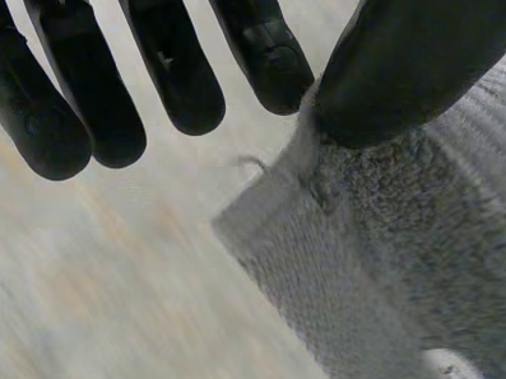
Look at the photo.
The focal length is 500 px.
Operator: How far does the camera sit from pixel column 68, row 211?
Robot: The depth is 23.0 in.
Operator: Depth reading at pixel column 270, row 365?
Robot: Estimated at 22.9 in.
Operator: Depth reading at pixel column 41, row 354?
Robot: Around 21.8 in.
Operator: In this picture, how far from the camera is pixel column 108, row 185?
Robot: I'd estimate 23.4 in.
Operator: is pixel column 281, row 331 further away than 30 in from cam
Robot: No.
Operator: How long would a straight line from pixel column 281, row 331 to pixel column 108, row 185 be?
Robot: That's roughly 10.5 in.
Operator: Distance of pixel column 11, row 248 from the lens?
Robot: 22.4 in or so.
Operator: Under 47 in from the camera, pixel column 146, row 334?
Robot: Yes.
